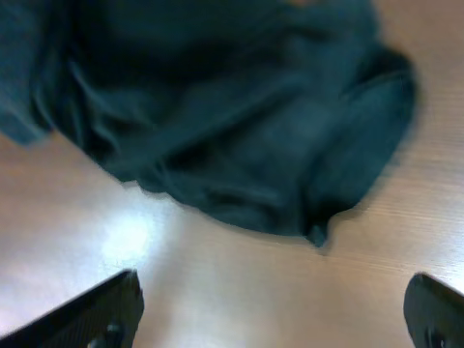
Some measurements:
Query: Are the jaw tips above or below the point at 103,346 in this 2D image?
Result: In the 2D image, the jaw tips are above the point at 103,346.
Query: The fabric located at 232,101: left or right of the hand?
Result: Left, that's it.
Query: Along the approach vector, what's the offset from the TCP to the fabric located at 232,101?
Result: Roughly 6.8 inches.
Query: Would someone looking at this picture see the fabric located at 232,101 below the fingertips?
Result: No.
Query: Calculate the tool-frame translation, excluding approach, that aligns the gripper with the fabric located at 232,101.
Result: You'd move 1.3 inches left and 0.8 inches up.
